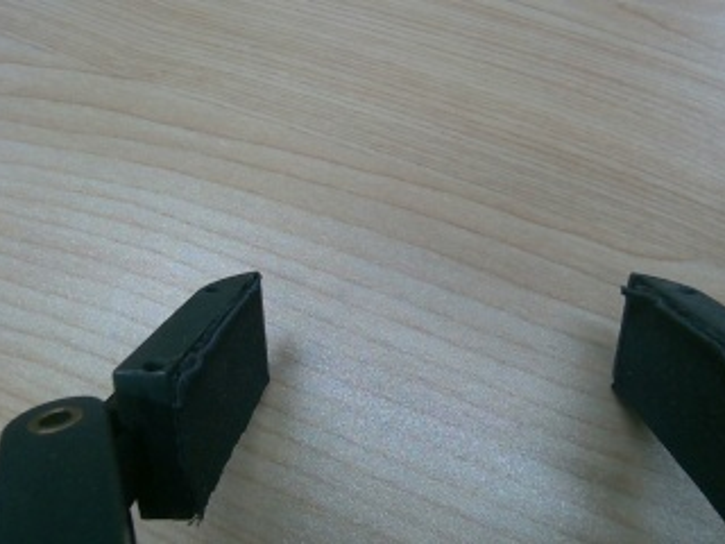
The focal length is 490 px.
Prompt: Distance between point (406, 463) and point (669, 69) please
(in meters) Tell me briefly.
Response: It comes to 0.139 meters.

Prompt: Find which of point (164, 64) and point (476, 159) lies farther from the camera. Tell me briefly.
Response: Point (164, 64), I'd say.

Prompt: what depth is point (565, 502) at
(in meters) Tell me briefly.
Response: Depth: 0.091 meters.

